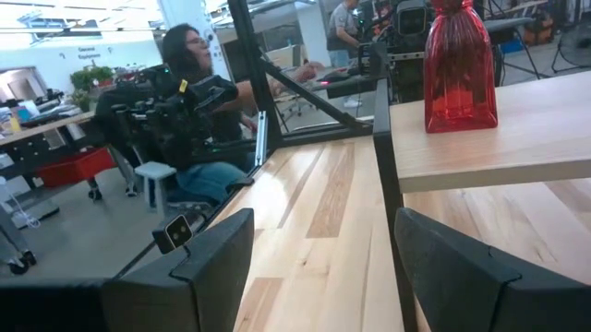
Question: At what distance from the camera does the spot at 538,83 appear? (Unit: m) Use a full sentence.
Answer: Along the camera's viewing axis, the spot at 538,83 is 0.303 m out.

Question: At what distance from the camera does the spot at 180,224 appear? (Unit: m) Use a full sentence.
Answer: Along the camera's viewing axis, the spot at 180,224 is 0.451 m out.

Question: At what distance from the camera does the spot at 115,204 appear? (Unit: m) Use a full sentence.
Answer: Along the camera's viewing axis, the spot at 115,204 is 3.246 m out.

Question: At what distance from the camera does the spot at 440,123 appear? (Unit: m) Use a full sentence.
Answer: Along the camera's viewing axis, the spot at 440,123 is 0.244 m out.

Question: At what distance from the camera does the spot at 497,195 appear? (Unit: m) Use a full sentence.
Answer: Along the camera's viewing axis, the spot at 497,195 is 0.391 m out.

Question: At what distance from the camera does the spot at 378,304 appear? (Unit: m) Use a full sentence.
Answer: Along the camera's viewing axis, the spot at 378,304 is 0.284 m out.

